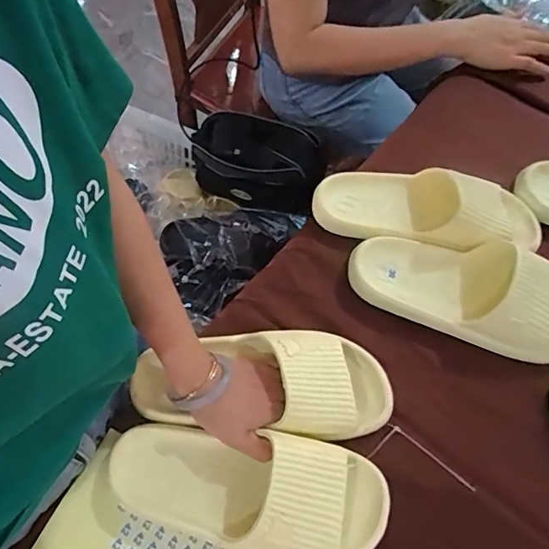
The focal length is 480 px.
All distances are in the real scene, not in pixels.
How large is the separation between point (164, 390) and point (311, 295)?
196 millimetres

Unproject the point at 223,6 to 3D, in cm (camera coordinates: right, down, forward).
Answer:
(-12.3, -63.2, 108.6)

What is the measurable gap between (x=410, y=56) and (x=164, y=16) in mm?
513

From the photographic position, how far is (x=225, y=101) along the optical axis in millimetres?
1179

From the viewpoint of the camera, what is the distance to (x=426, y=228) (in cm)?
57.8

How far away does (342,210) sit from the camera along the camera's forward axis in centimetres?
59.1

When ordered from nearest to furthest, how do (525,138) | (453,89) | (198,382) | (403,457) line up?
1. (198,382)
2. (403,457)
3. (525,138)
4. (453,89)

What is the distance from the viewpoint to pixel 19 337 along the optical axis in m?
0.248

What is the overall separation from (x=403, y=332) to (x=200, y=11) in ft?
3.003

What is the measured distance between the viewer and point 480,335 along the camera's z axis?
1.803ft

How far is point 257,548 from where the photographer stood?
42.9 cm

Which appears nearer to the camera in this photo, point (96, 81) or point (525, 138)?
point (96, 81)

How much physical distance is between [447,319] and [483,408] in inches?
3.72

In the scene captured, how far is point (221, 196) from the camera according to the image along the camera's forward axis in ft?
3.450

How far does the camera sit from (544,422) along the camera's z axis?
0.542m

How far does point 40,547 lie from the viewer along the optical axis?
424mm

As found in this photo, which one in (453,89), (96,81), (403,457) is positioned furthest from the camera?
(453,89)

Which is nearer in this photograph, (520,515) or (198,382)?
(198,382)

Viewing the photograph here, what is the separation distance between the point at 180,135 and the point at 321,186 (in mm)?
630

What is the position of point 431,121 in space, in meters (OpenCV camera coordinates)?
(0.209, -0.214, 0.693)

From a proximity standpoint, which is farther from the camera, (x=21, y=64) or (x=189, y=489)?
(x=189, y=489)

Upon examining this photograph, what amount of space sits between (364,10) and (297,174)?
1.000 feet

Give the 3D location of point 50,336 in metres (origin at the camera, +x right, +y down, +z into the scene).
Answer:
(-0.128, 0.035, 0.260)
